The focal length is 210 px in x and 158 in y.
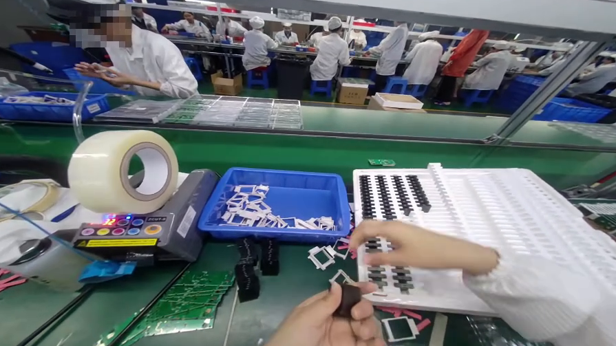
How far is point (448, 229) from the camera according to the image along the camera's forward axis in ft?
1.259

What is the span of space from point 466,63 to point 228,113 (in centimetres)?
403.3

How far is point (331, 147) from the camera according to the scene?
1.282 meters

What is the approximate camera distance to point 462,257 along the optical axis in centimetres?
22.5

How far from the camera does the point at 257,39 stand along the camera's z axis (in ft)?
8.699

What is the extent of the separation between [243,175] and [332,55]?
3.191 m

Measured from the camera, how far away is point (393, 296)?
308 mm

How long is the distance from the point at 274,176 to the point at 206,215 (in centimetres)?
17.5

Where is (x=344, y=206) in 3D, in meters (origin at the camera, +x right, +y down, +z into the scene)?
(0.068, 0.081, 0.411)

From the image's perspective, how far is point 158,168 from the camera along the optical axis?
30.7cm

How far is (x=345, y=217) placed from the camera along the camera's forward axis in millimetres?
397

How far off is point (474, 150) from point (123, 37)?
1.629 metres

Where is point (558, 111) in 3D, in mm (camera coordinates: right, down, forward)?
(2899, -954, 2345)

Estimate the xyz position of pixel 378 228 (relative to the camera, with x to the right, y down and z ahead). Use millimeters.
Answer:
(84, 87, 265)

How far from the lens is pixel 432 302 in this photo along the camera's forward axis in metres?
0.303

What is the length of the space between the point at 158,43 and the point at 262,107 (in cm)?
59.5

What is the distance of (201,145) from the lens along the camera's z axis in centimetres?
134.1
